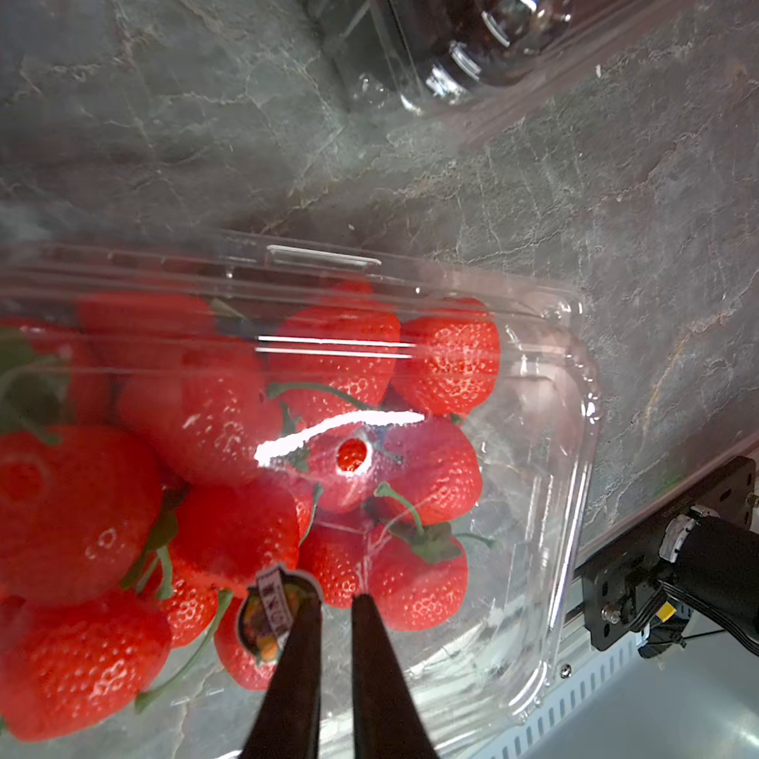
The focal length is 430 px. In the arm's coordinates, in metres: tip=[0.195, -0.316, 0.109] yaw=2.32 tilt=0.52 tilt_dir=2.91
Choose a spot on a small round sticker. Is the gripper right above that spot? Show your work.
Small round sticker: at (269, 618)
Spot straight below the gripper: (294, 548)
Offset right in the image ≈ -0.014 m
Offset up in the image ≈ -0.001 m
Image right, in the arm's axes = (cos(yaw), sin(yaw)) = (cos(2.32), sin(2.32)) = (-0.681, 0.732)
Image up, in the arm's axes = (-sin(yaw), cos(yaw)) = (-0.732, -0.681)
Move = offset right × image right + offset up × image up = -0.014 × (-0.681, 0.732) + (-0.001) × (-0.732, -0.681) = (0.010, -0.010) m
Goal = tip + move = (0.195, -0.316) + (0.010, -0.010) = (0.205, -0.326) m
Length of the move = √(0.010² + (-0.010)²) = 0.014 m
Lined up (within 0.02 m)? 0.014 < 0.02, so yes
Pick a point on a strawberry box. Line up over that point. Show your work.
Strawberry box: at (196, 427)
Spot straight below the gripper: (294, 548)
Offset right in the image ≈ -0.024 m
Offset up in the image ≈ 0.035 m
Image right, in the arm's axes = (cos(yaw), sin(yaw)) = (cos(2.32), sin(2.32)) = (-0.681, 0.732)
Image up, in the arm's axes = (-sin(yaw), cos(yaw)) = (-0.732, -0.681)
Move = offset right × image right + offset up × image up = -0.024 × (-0.681, 0.732) + 0.035 × (-0.732, -0.681) = (-0.009, -0.041) m
Goal = tip + move = (0.195, -0.316) + (-0.009, -0.041) = (0.186, -0.357) m
Length of the move = √((-0.009)² + (-0.041)²) = 0.042 m
Lined up before the move (within 0.02 m)? 0.042 ≥ 0.02, so no
